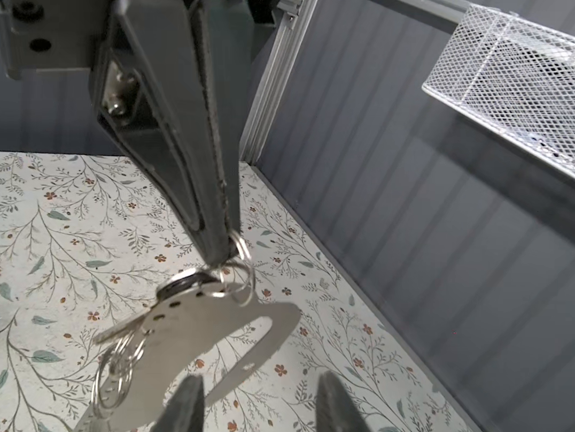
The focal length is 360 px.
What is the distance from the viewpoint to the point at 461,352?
60.4 cm

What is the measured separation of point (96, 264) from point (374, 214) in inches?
19.25

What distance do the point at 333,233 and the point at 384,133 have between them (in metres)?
0.226

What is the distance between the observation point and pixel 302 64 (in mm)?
832

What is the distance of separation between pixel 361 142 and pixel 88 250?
20.35 inches

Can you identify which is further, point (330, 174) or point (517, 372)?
point (330, 174)

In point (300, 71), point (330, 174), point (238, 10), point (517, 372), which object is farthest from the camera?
point (300, 71)

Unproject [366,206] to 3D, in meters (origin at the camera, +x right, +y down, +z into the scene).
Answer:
(0.152, -0.020, 0.723)

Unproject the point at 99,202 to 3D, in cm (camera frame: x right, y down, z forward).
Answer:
(-32.3, -2.4, 59.4)

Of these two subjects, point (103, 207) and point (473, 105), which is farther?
point (103, 207)

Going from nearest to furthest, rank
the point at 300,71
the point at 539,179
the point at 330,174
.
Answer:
the point at 539,179, the point at 330,174, the point at 300,71

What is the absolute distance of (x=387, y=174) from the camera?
68.2cm

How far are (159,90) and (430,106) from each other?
59.2cm

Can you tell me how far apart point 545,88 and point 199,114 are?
457 millimetres

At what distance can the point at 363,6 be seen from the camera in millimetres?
691

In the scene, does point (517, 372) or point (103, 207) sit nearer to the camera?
point (517, 372)

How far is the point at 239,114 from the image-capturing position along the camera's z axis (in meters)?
0.120

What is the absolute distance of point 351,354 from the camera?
0.568 metres

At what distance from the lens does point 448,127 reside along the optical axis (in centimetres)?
59.1

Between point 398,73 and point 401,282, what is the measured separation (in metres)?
0.355

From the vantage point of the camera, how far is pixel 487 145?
0.550 meters

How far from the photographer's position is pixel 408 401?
1.788 feet

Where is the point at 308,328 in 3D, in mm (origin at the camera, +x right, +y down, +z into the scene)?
(29, 160, 573)
